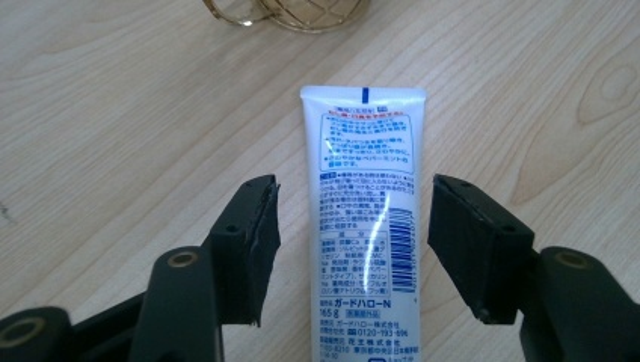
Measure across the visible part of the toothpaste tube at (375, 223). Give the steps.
Actual size ≈ 4.3 cm
Edge pixels: (313, 223), (418, 223)
Size in the image = 418 − 313 = 105 px
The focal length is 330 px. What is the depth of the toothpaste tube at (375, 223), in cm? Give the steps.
Depth = focal length × actual size ÷ size in the image = 330 × 4.3 ÷ 105 = 13.5 cm
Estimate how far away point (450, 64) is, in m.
0.174
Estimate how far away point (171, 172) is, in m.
0.164
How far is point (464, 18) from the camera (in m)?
0.180
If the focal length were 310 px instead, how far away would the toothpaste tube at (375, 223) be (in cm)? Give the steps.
Depth = focal length × actual size ÷ size in the image = 310 × 4.3 ÷ 105 = 12.7 cm
